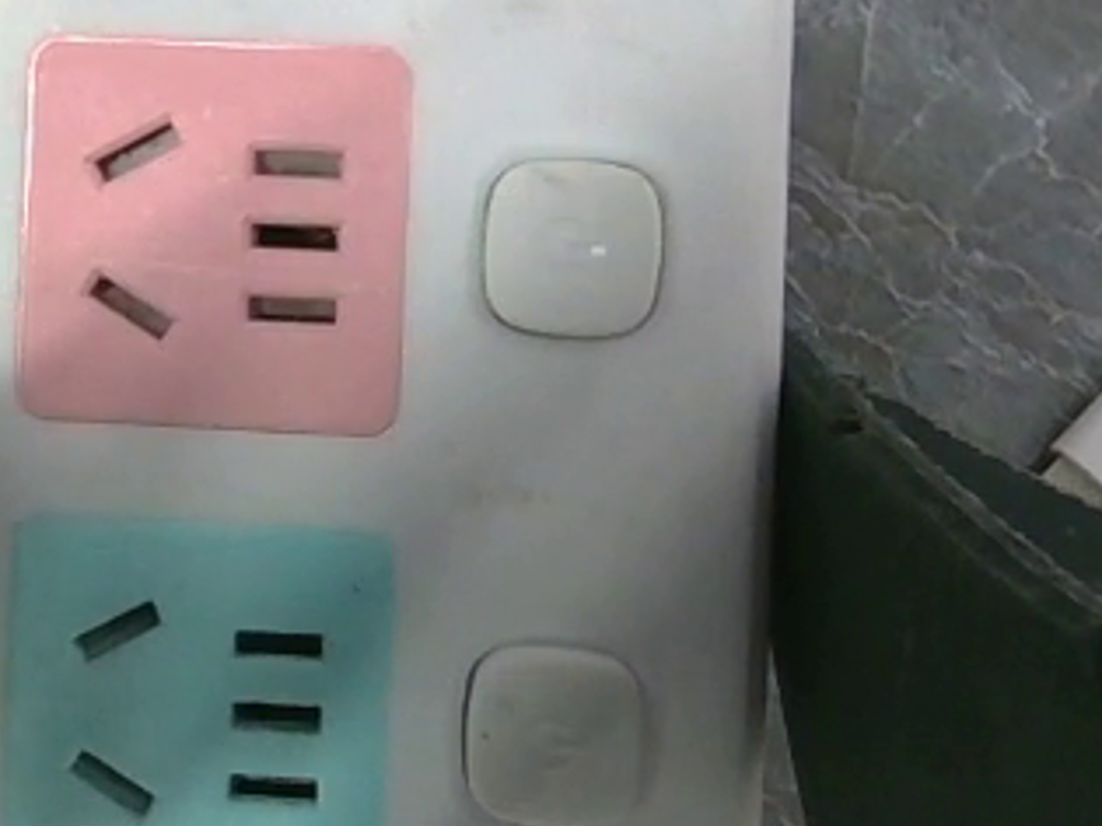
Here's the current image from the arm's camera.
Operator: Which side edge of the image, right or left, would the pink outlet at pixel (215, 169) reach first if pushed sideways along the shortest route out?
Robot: left
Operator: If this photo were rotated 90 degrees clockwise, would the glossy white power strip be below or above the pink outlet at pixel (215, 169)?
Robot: below
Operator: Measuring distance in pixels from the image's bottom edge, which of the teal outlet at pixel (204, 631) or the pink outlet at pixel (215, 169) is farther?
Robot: the pink outlet
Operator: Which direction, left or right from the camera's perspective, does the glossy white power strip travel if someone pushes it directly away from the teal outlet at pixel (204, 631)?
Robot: right
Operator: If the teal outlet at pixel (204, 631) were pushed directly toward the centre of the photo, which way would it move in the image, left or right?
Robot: right
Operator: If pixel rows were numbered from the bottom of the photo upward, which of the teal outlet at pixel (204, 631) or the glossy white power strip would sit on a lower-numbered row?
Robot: the teal outlet
